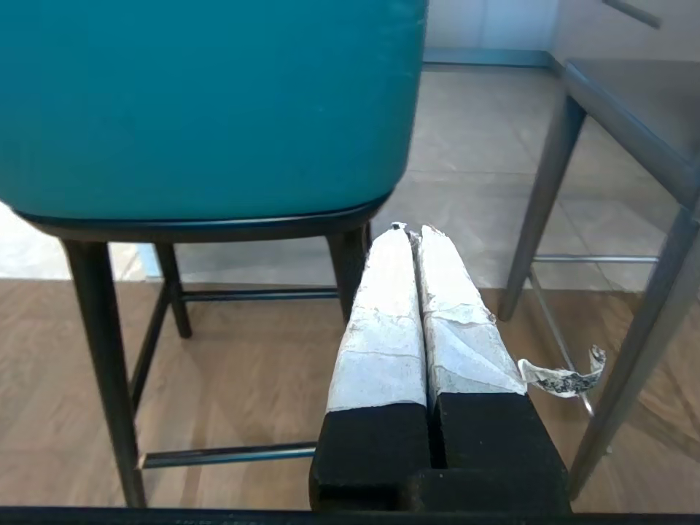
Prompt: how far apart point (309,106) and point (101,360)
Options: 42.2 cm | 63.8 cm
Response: 42.2 cm

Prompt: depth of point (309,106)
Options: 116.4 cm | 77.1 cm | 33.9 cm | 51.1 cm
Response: 33.9 cm

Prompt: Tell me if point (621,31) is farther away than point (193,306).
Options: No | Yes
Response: Yes

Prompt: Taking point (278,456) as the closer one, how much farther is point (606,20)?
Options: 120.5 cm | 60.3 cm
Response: 120.5 cm

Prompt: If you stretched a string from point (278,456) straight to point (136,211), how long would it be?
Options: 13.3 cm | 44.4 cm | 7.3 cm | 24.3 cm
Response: 44.4 cm

